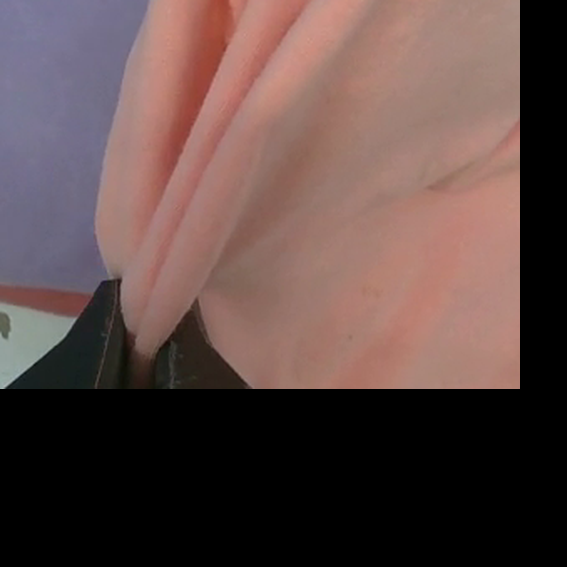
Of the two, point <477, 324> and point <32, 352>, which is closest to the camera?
point <477, 324>

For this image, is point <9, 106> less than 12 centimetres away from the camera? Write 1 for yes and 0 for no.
0

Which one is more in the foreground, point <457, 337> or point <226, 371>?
point <226, 371>

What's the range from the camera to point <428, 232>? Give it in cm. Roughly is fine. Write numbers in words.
twenty-two centimetres

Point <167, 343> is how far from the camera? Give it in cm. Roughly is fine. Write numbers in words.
ten centimetres

